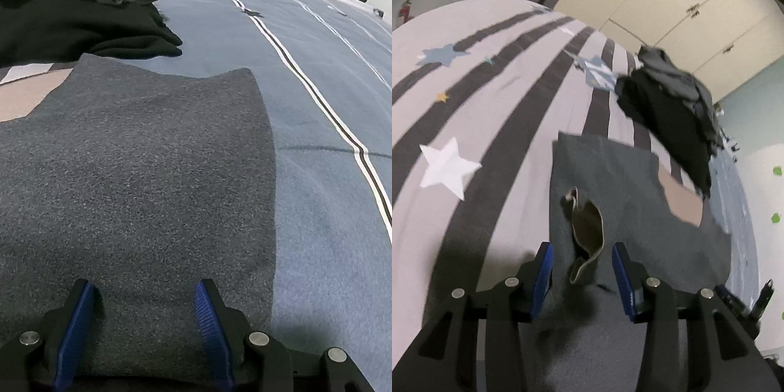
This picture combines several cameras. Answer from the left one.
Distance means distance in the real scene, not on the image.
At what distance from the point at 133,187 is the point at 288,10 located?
21.04 inches

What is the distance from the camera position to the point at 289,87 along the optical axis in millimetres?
247

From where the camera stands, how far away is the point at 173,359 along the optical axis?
9.3 cm

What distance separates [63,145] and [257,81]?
19.6 cm

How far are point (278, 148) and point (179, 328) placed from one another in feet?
0.450

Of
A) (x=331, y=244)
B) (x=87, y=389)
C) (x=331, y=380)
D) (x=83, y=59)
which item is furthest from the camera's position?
(x=83, y=59)

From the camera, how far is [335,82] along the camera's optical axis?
0.266 m

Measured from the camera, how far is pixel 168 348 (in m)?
0.095

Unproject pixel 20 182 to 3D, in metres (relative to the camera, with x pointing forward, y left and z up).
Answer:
(0.122, 0.091, 0.009)

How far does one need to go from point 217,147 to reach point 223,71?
153 millimetres

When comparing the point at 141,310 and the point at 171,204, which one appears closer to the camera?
the point at 141,310

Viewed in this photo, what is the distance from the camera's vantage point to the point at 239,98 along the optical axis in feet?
0.583

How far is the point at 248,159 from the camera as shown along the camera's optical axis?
14.5cm

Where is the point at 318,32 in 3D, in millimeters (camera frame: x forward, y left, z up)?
(377, -224, 279)

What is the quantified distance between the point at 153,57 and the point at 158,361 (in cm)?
28.3

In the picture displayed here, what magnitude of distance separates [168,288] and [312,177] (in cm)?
12.0

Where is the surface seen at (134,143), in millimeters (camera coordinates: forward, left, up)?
(144, 33, 29)

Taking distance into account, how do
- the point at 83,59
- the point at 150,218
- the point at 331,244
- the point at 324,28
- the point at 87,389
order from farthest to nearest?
the point at 324,28, the point at 83,59, the point at 331,244, the point at 150,218, the point at 87,389

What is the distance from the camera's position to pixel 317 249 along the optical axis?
13.9cm

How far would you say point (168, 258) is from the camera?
0.115 meters

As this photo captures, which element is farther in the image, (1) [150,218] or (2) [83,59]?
(2) [83,59]

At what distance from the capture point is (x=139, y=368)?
0.293ft

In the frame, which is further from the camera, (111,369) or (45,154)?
(45,154)
